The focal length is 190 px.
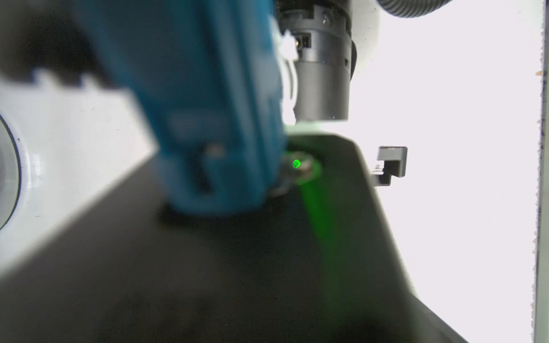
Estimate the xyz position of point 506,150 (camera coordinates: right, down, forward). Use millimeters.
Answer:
(160, -23, 141)

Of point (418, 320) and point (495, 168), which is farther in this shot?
point (495, 168)

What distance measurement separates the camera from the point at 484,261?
0.497 ft

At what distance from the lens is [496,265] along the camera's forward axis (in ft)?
0.495

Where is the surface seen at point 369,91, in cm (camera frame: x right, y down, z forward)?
(6.1, -6.5, 14.6)

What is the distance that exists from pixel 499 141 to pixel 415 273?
0.112 meters

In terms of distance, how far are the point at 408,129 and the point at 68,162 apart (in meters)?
0.298

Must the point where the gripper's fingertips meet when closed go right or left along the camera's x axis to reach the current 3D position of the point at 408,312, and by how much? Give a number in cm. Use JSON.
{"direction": "right", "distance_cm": 3.4}

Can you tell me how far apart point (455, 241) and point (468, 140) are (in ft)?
0.242

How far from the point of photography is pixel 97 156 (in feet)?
0.575

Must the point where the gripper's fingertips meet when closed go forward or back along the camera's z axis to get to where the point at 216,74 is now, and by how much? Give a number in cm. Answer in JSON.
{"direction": "back", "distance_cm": 4.7}

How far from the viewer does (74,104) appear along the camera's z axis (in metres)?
0.171

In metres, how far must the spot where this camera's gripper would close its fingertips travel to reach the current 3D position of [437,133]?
0.149

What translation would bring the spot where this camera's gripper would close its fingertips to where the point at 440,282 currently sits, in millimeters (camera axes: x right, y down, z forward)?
(124, 26, 62)

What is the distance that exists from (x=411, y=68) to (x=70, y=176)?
30.6 centimetres

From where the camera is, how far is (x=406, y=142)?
14.7 centimetres

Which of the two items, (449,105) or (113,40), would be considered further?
(449,105)

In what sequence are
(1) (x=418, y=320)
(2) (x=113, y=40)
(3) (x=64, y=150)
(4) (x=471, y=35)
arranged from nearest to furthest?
(2) (x=113, y=40)
(1) (x=418, y=320)
(4) (x=471, y=35)
(3) (x=64, y=150)

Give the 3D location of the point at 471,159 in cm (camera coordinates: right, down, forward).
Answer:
(13.7, -1.6, 14.4)

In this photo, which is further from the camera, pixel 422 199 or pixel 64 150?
pixel 64 150

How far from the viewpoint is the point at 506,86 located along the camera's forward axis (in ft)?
0.448

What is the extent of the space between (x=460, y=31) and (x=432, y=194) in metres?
0.110

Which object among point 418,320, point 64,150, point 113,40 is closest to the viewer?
point 113,40

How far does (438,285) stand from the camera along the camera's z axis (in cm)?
15.7

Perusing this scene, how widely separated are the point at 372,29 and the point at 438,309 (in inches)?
8.44

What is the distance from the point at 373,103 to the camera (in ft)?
0.480

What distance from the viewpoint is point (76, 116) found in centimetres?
17.3
